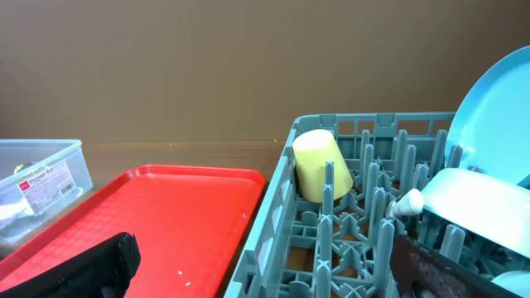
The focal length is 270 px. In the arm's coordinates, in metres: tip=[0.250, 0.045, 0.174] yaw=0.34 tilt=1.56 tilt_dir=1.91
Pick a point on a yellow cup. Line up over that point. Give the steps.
Yellow cup: at (315, 147)
Where the gripper would land: below the picture
Offset right in the picture ~ 0.059 m
Offset up in the picture ~ 0.245 m
Picture right, in the arm's axes = (cos(yaw), sin(yaw)) = (cos(0.34), sin(0.34)) = (0.943, 0.333)
Picture up, in the arm's axes = (-sin(yaw), cos(yaw)) = (-0.333, 0.943)
Move = offset right * picture right + offset up * picture up = 0.059 * (0.943, 0.333) + 0.245 * (-0.333, 0.943) = (-0.026, 0.251) m
New position = tip + move = (0.250, 0.045) + (-0.026, 0.251) = (0.224, 0.296) m
Distance to move = sqrt((-0.026)**2 + 0.251**2) = 0.252 m
Lined up before moving (within 0.02 m)? 0.252 >= 0.02, so no
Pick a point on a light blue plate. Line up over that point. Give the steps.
Light blue plate: at (490, 127)
Where the gripper would land: below the picture
Offset right in the picture ~ 0.295 m
Offset up in the picture ~ 0.264 m
Picture right, in the arm's axes = (cos(yaw), sin(yaw)) = (cos(0.34), sin(0.34)) = (0.943, 0.333)
Picture up, in the arm's axes = (-sin(yaw), cos(yaw)) = (-0.333, 0.943)
Move = offset right * picture right + offset up * picture up = 0.295 * (0.943, 0.333) + 0.264 * (-0.333, 0.943) = (0.190, 0.347) m
New position = tip + move = (0.250, 0.045) + (0.190, 0.347) = (0.440, 0.392) m
Distance to move = sqrt(0.190**2 + 0.347**2) = 0.396 m
Lined up before moving (within 0.02 m)? 0.396 >= 0.02, so no
